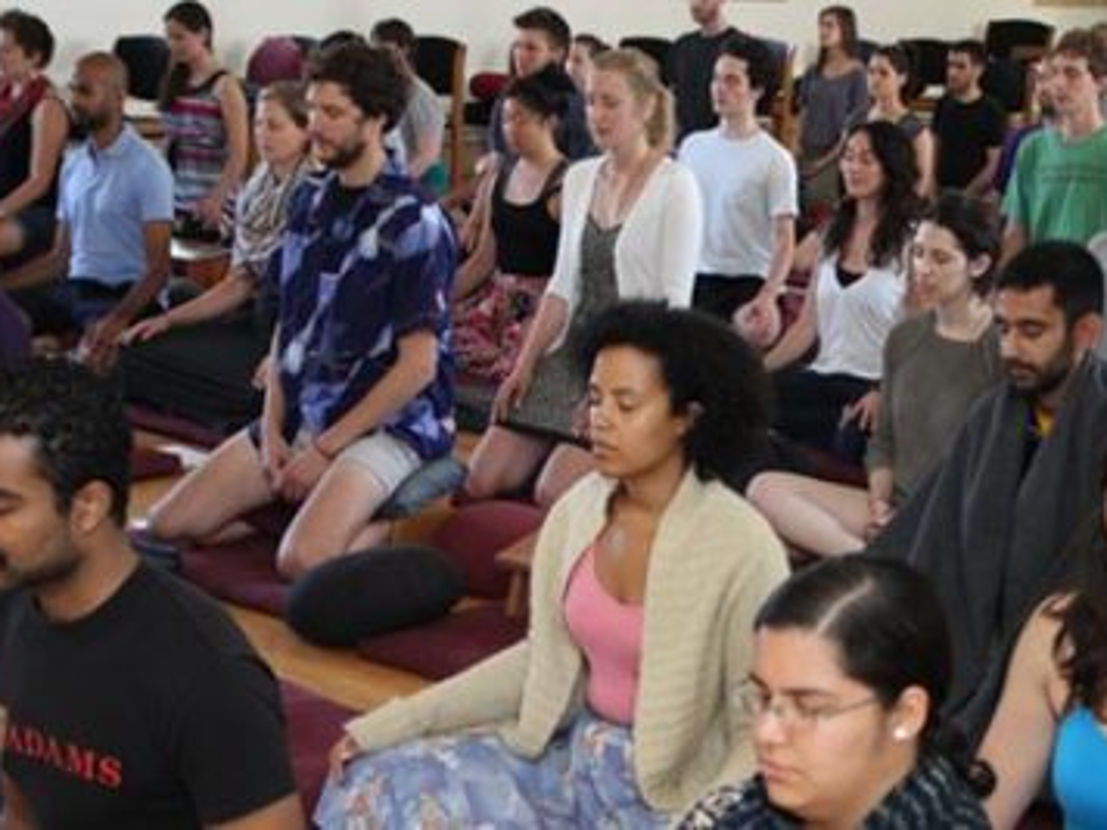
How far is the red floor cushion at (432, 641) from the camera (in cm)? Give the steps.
Edges: (384, 665), (521, 616)
Real size ≈ 28.8 cm
Apparent size = √((521 − 384)² + (665 − 616)²) = 145 px
Focal length ≈ 2420 px
Depth = focal length × real size / apparent size = 2420 × 28.8 / 145 = 480.7 cm
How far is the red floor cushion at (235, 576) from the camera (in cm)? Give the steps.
Edges: (180, 553), (291, 585)
Real size ≈ 25.2 cm
Apparent size = √((291 − 180)² + (585 − 553)²) = 116 px
Depth = focal length × real size / apparent size = 2420 × 25.2 / 116 = 525.7 cm
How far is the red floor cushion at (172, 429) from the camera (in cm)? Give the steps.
Edges: (128, 410), (226, 438)
Real size ≈ 27.9 cm
Apparent size = √((226 − 128)² + (438 − 410)²) = 102 px
Depth = focal length × real size / apparent size = 2420 × 27.9 / 102 = 661.9 cm
